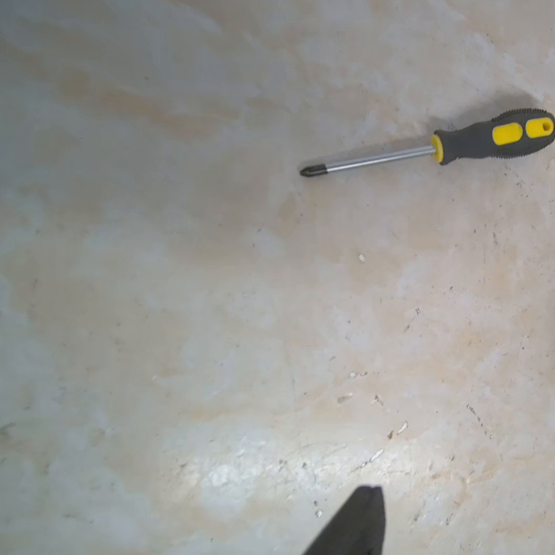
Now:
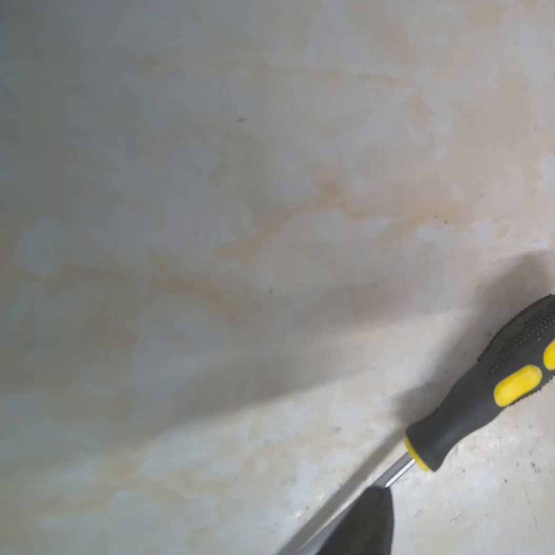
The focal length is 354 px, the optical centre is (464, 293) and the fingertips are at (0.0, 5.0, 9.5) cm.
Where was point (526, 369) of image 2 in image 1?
[514, 124]
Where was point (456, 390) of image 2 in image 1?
[468, 127]
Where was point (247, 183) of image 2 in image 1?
out of view
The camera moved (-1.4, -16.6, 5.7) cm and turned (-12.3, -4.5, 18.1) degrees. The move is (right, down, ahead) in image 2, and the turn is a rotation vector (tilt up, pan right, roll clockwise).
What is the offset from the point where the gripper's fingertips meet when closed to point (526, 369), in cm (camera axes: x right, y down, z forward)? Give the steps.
Match in image 1: (514, 124)
Lens distortion: small
Without the rotation = (514, 124) rotated by (12.3, 4.5, -18.1) degrees = (475, 4)
Parallax in y = 4 − 369 = -365 px
Pixels from centre = 4 − 293 = -289 px
Depth = (focal length × move down − pixels from centre × move ahead) ÷ parallax = (354 × (-16.6) − (-289) × 5.7) ÷ (-365) = (-5876.4 − (-1647.3)) ÷ (-365) = -4229.1 ÷ (-365) = 11.6 cm
Right of the camera ≈ 2.0 cm
Down from the camera ≈ 2.3 cm
Offset = (right, down, depth) − fingertips = (2.0, 2.3, 11.6) − (0.0, 5.0, 9.5) = (2.0, -2.7, 2.1) cm
If I closed now, would that point be between the fingertips? no
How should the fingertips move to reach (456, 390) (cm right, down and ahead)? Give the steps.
Match in image 1: (468, 127)
Lens distortion: small
Without the rotation = (468, 127) rotated by (12.3, 4.5, -18.1) degrees = (426, 28)
Parallax in y = 28 − 390 = -362 px
Pixels from centre = 28 − 293 = -265 px
Depth = (focal length × move down − pixels from centre × move ahead) ÷ parallax = (354 × (-16.6) − (-265) × 5.7) ÷ (-362) = (-5876.4 − (-1510.5)) ÷ (-362) = -4365.9 ÷ (-362) = 12.1 cm
Right of the camera ≈ -0.3 cm
Down from the camera ≈ 3.1 cm
Offset = (right, down, depth) − fingertips = (-0.3, 3.1, 12.1) − (0.0, 5.0, 9.5) = (-0.3, -1.9, 2.6) cm
If I closed now, would that point be between the fingertips? no
